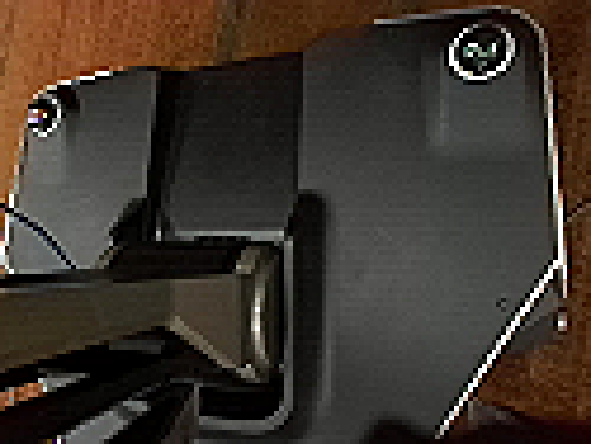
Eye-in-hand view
Q1. Give the 3D distance separating pixel (158,44) and pixel (59,54). Answer in inches. Answer in JSON.
A1. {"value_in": 10.8}

Q2. what is distance of pixel (583,229) to the camera
Answer in inches. Answer in JSON.
A2. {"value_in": 25.2}

Q3. What's the distance from my viewpoint to pixel (59,54) (inches)? Answer in JSON.
A3. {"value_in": 36.8}

Q4. Pixel (385,210) is how far from the camera (inches)? Answer in JSON.
A4. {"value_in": 16.4}

